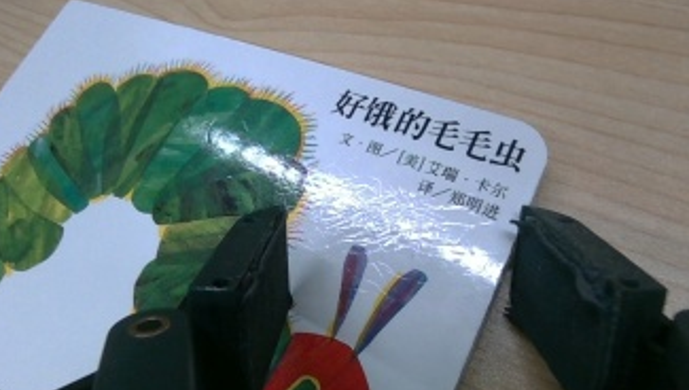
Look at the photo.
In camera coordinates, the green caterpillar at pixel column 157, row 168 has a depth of 14.1 centimetres.
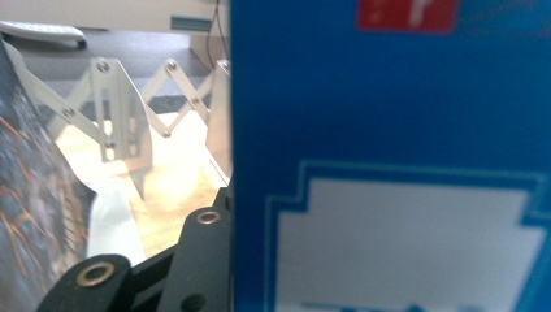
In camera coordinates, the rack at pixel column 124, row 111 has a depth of 29.3 centimetres.
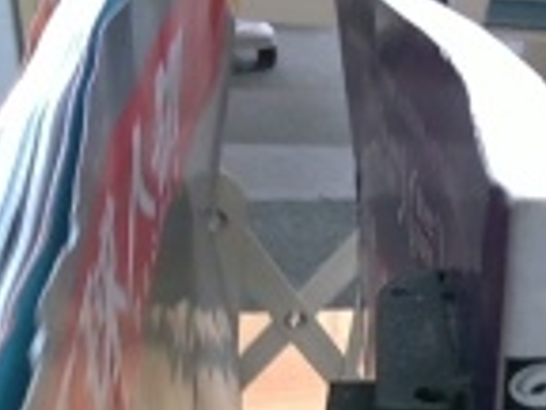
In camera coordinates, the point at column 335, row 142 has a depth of 185.8 centimetres.
